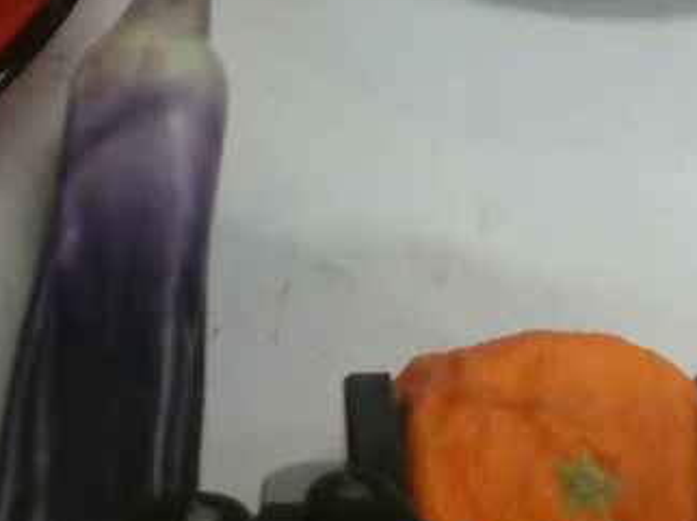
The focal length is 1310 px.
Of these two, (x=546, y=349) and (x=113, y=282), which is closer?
(x=546, y=349)

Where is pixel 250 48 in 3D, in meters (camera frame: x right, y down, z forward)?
(-0.020, -0.044, 0.267)

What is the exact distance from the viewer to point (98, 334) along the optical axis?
0.712 ft

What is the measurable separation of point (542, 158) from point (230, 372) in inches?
2.95

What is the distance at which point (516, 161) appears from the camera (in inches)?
10.27

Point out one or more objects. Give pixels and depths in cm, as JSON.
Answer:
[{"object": "smooth eggplant", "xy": [122, 295], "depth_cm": 21.9}, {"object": "round orange", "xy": [561, 485], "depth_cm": 15.7}]

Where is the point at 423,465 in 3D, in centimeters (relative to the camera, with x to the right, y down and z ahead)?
(0.9, 2.5, 16.1)

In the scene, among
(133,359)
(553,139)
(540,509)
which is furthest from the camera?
(553,139)

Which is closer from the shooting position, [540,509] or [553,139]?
[540,509]

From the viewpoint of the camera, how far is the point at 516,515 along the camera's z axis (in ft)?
0.510

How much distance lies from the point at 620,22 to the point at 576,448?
134 mm

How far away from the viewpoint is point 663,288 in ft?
0.835

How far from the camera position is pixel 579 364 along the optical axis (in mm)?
169

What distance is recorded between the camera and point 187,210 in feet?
0.735

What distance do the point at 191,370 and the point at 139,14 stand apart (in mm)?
65

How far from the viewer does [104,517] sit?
208mm

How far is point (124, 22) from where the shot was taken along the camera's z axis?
23.6cm
